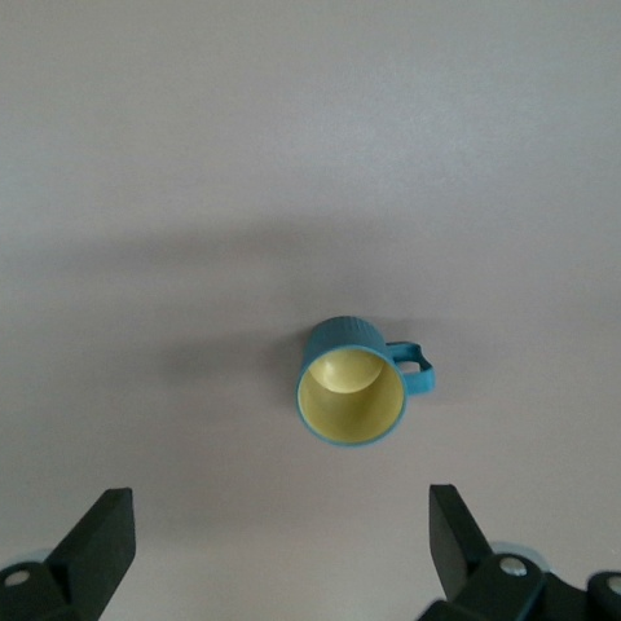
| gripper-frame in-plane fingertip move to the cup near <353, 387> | Right 1.9 in, down 1.7 in. |
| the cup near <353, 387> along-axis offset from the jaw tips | 11.7 in. |
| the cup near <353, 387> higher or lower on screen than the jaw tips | Higher. |
